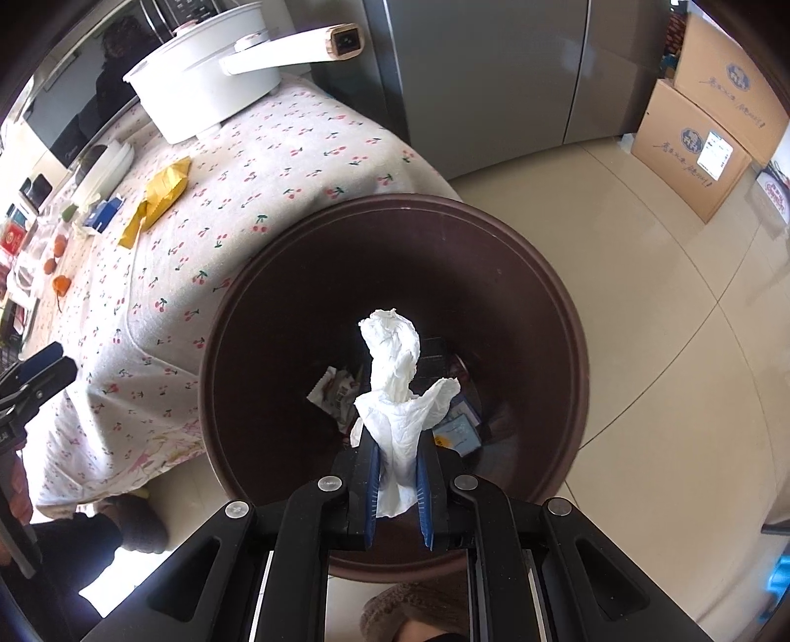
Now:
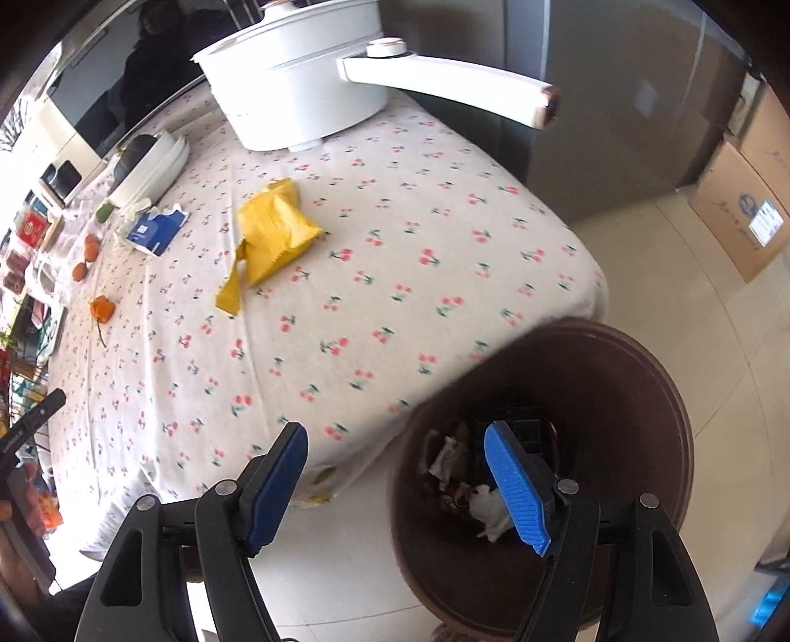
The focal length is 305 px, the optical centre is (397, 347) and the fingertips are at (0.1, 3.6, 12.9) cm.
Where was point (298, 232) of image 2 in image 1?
[174, 185]
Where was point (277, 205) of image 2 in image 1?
[168, 172]
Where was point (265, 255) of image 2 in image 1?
[155, 206]
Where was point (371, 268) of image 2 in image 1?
[213, 195]
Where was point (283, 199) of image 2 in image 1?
[172, 167]
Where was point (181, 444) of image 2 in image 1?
[85, 349]
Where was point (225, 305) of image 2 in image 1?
[125, 243]
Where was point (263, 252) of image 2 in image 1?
[155, 205]
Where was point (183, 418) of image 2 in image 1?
[89, 330]
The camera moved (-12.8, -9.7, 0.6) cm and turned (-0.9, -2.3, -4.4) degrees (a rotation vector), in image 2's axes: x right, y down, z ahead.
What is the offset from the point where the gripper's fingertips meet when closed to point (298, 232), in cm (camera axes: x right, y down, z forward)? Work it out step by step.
In image 1: (174, 185)
Lens distortion: too large to triangulate
Estimated depth ≈ 21.3 cm
Right of the camera ≈ -7.6 cm
Down from the camera ≈ -8.8 cm
From the fingertips = (right, down, depth) - fingertips = (-7.6, -8.8, 21.3) - (0.1, 3.6, 12.9) = (-7.7, -12.4, 8.4) cm
If I closed now, would that point be between the fingertips? no
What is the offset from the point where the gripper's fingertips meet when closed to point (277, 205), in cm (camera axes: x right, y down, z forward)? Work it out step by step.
In image 1: (168, 172)
Lens distortion: too large to triangulate
Estimated depth ≈ 22.4 cm
Right of the camera ≈ -10.2 cm
Down from the camera ≈ -12.1 cm
From the fingertips = (right, down, depth) - fingertips = (-10.2, -12.1, 22.4) - (0.1, 3.6, 12.9) = (-10.3, -15.7, 9.5) cm
If I closed now, would that point be between the fingertips? no
